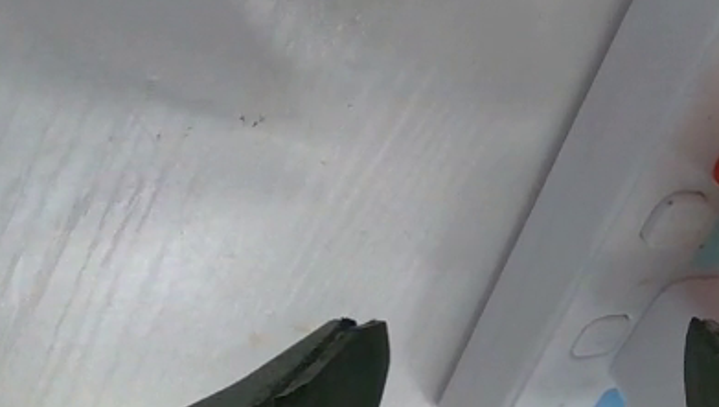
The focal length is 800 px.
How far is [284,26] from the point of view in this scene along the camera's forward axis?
158 millimetres

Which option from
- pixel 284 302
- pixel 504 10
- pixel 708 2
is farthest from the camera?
pixel 284 302

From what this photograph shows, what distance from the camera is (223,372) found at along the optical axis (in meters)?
0.221

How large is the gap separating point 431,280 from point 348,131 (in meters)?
0.058

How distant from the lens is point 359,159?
0.601ft

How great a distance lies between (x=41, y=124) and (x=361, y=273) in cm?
8.0

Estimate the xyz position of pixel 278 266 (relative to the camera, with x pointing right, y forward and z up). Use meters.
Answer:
(-0.018, 0.199, -0.014)

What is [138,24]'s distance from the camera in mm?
151

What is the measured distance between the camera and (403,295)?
219 millimetres

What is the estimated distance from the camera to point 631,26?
0.166m

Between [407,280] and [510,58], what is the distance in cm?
6.8

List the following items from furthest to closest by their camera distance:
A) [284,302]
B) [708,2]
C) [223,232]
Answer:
[284,302]
[223,232]
[708,2]

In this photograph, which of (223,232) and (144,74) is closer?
(144,74)

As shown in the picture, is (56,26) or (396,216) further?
(396,216)

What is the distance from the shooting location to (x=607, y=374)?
21.9cm

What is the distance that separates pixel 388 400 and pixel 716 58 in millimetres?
148

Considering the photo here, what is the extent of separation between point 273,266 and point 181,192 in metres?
0.031

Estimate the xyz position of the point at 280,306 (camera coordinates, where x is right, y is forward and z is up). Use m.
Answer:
(-0.019, 0.209, -0.025)

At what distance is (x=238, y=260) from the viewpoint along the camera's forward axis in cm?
19.5

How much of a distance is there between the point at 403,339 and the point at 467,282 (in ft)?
0.085

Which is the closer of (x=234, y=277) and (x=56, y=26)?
(x=56, y=26)

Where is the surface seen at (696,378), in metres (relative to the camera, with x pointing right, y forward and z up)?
(0.056, 0.128, -0.029)

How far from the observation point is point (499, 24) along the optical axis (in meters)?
0.168
